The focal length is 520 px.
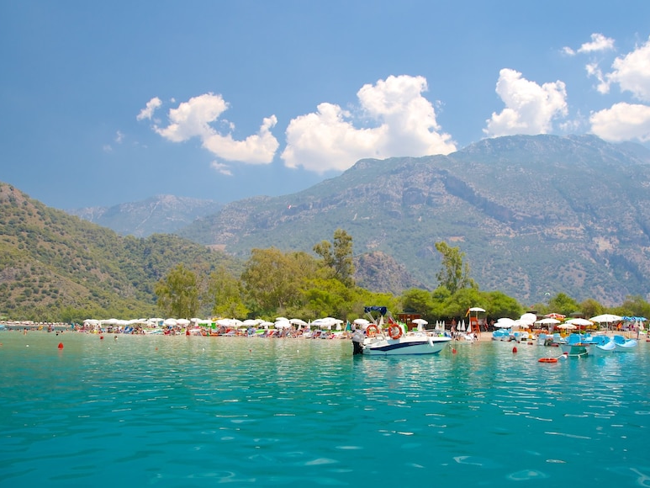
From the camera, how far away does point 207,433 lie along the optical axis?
1243cm

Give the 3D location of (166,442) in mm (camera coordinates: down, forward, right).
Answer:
(4328, 11561, -3439)

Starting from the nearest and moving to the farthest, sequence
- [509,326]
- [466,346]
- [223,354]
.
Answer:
[223,354]
[466,346]
[509,326]

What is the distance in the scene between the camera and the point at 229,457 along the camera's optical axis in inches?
403

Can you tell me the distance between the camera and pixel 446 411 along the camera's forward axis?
50.2 feet

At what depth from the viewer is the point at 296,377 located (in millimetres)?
24767

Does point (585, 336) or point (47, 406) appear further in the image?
point (585, 336)

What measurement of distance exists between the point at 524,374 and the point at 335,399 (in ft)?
41.0

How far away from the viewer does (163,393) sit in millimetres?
19245

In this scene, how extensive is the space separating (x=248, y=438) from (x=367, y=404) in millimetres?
5922

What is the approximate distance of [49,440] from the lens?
1172cm

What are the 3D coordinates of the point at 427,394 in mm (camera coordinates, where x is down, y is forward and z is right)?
(5583, 19203, 3819)

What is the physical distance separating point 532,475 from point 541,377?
57.2ft

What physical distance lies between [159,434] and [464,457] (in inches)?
275

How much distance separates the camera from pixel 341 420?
45.9ft

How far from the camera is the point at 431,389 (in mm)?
20679

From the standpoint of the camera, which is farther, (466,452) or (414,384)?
(414,384)

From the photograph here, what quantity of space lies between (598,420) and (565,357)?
26.2m

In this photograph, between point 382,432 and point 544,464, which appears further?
point 382,432

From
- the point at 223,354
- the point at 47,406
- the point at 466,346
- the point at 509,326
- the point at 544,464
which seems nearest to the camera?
the point at 544,464

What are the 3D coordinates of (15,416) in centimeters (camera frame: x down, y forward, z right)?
(462, 1450, -828)

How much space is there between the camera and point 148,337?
74.3 metres

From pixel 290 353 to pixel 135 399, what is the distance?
24895mm
